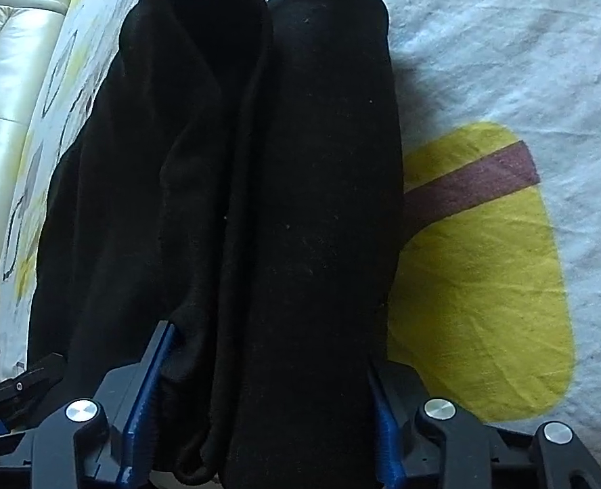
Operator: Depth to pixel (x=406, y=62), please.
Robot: Close to 13.0cm.
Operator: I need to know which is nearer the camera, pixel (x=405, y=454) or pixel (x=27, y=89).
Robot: Pixel (x=405, y=454) is closer to the camera.
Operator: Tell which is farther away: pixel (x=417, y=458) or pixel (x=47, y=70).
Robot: Pixel (x=47, y=70) lies farther out.
